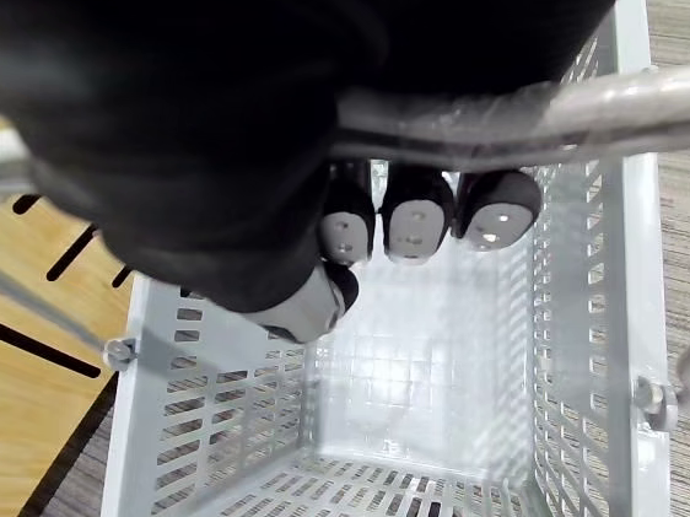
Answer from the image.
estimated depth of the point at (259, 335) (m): 0.30
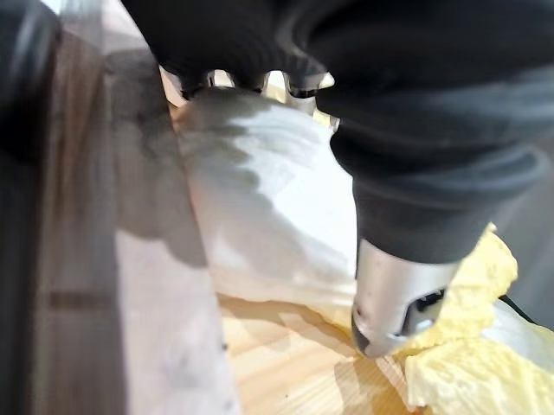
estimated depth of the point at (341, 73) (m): 0.06
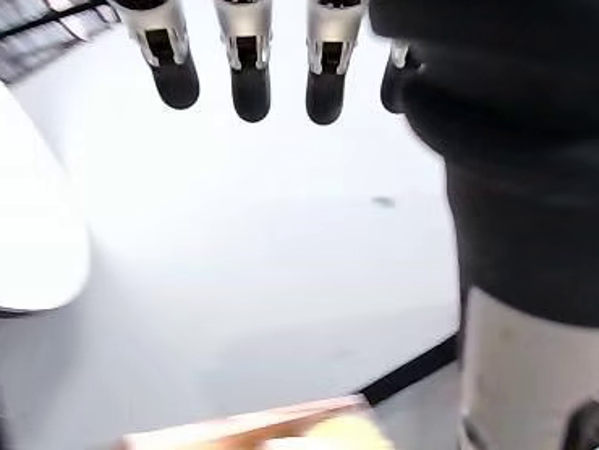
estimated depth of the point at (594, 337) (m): 0.08
